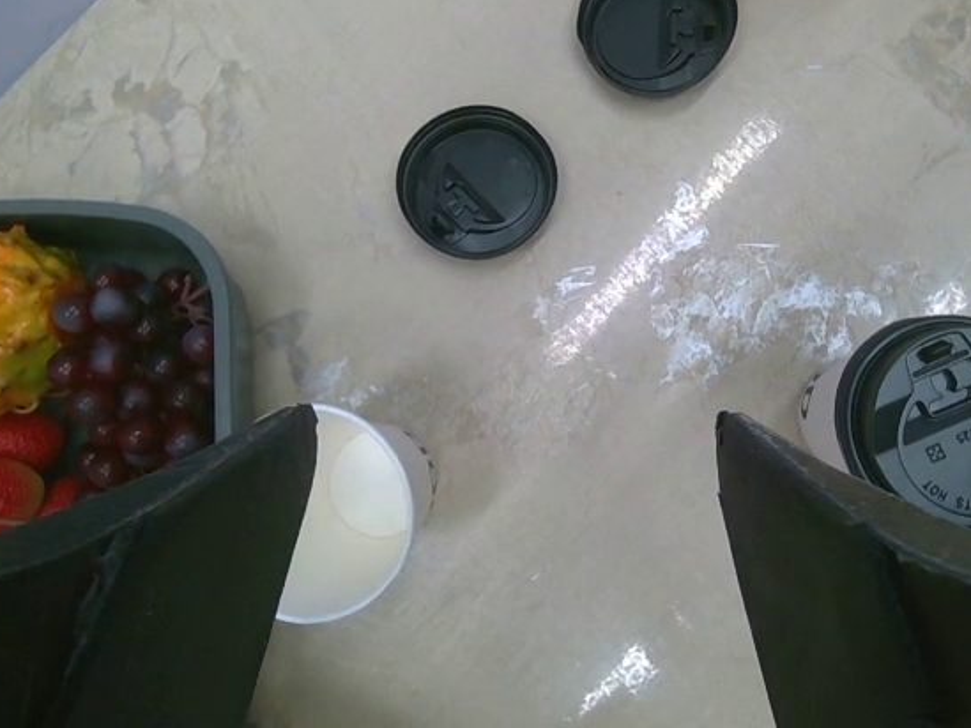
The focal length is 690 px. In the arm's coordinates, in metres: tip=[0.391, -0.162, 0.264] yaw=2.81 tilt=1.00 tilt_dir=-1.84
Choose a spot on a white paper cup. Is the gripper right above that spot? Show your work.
White paper cup: pixel (372, 488)
Spot straight below the gripper: (575, 421)
Gap right in the picture ~ -0.116 m
Gap up in the picture ~ -0.038 m
Picture right, in the arm's axes = (cos(yaw), sin(yaw)) = (cos(2.81), sin(2.81)) = (-0.946, 0.326)
Picture up, in the arm's axes = (-sin(yaw), cos(yaw)) = (-0.326, -0.946)
Move = gap right * picture right + gap up * picture up = -0.116 * (-0.946, 0.326) + (-0.038) * (-0.326, -0.946) = (0.122, -0.002) m
Goal = tip + move = (0.391, -0.162) + (0.122, -0.002) = (0.513, -0.164) m
Distance to move = sqrt(0.122**2 + (-0.002)**2) = 0.122 m
Lined up (within 0.02 m)? 0.122 >= 0.02, so no
